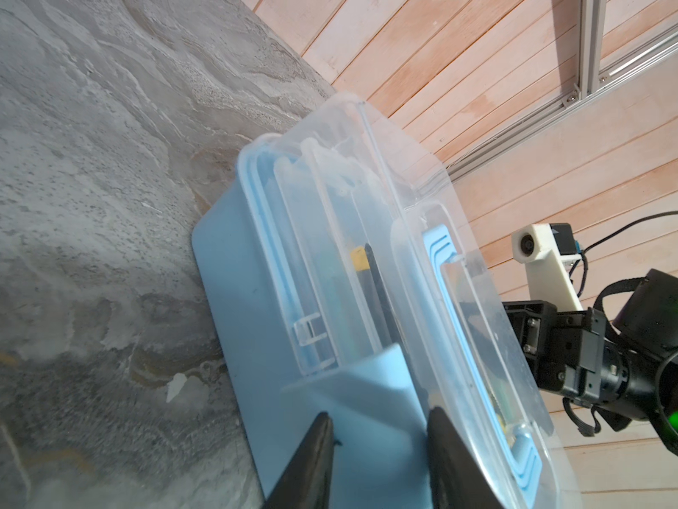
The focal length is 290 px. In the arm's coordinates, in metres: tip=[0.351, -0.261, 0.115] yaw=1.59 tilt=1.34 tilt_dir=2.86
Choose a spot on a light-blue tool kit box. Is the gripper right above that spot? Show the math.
Light-blue tool kit box: at (426, 354)
Where the gripper would land: (376, 428)
Offset right in the image: about 0.014 m
Offset up in the image: about 0.026 m
Image right, in the arm's axes = (cos(yaw), sin(yaw)) = (cos(1.59), sin(1.59)) = (-0.019, 1.000)
Image up, in the arm's axes = (-sin(yaw), cos(yaw)) = (-1.000, -0.019)
Move = offset right * image right + offset up * image up = 0.014 * (-0.019, 1.000) + 0.026 * (-1.000, -0.019) = (-0.026, 0.014) m
New position = tip + move = (0.351, -0.261) + (-0.026, 0.014) = (0.325, -0.247) m
Length of the move = sqrt((-0.026)^2 + 0.014^2) = 0.030 m
Lined up (within 0.02 m)? 0.030 >= 0.02, so no
